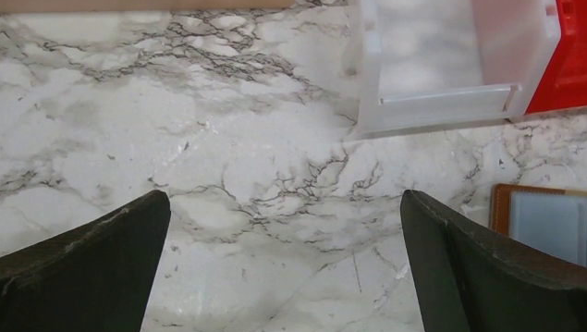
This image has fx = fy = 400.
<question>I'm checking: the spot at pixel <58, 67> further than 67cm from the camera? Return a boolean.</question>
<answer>False</answer>
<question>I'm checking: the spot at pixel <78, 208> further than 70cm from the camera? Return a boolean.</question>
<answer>False</answer>
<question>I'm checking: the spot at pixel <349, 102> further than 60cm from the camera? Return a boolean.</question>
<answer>False</answer>
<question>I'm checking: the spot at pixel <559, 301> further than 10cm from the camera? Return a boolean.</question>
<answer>False</answer>
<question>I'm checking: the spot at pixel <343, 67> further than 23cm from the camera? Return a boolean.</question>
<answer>True</answer>
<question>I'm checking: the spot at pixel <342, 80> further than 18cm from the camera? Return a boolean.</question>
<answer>True</answer>
